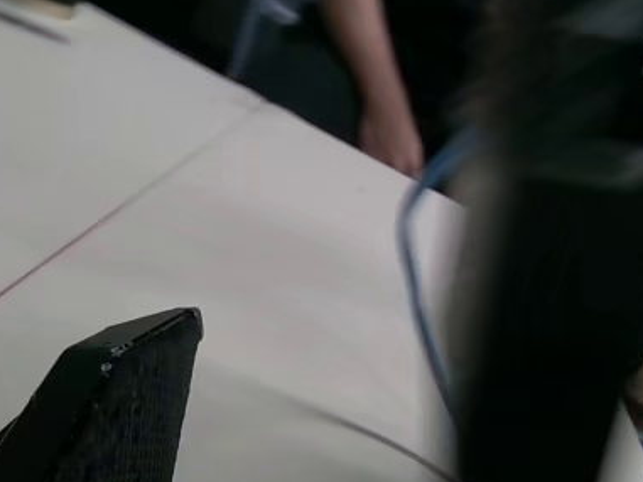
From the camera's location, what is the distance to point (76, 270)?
13.11 inches

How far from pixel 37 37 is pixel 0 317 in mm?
365

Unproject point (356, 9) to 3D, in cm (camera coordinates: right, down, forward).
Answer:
(4.8, -30.1, 88.4)

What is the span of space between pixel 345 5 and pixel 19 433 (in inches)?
34.73

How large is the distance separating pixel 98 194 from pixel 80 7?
0.334 meters

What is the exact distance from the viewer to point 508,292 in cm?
10.7

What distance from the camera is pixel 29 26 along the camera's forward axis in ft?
1.920

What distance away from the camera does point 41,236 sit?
344 millimetres

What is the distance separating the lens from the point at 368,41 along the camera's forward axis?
88.2cm

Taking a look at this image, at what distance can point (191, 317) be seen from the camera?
0.099 metres

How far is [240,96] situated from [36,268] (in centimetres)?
46.1

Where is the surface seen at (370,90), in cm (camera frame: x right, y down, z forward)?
(6.5, -19.6, 88.2)

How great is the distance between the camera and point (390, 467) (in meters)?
0.301

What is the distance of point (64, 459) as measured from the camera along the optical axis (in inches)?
2.45

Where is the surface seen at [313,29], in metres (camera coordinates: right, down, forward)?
(-0.009, -0.283, 0.913)

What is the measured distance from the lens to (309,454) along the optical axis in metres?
0.287
